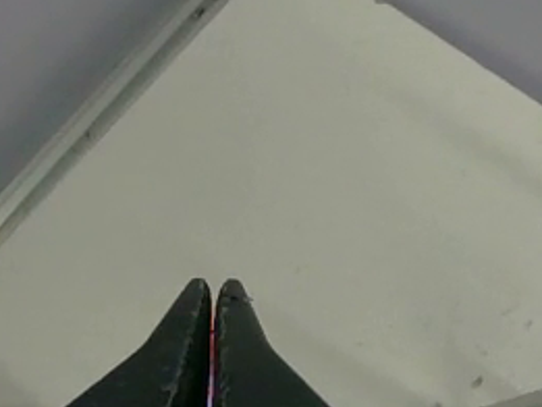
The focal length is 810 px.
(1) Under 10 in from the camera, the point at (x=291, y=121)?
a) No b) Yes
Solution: a) No
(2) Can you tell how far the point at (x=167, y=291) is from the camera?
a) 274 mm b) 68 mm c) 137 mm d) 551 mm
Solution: d) 551 mm
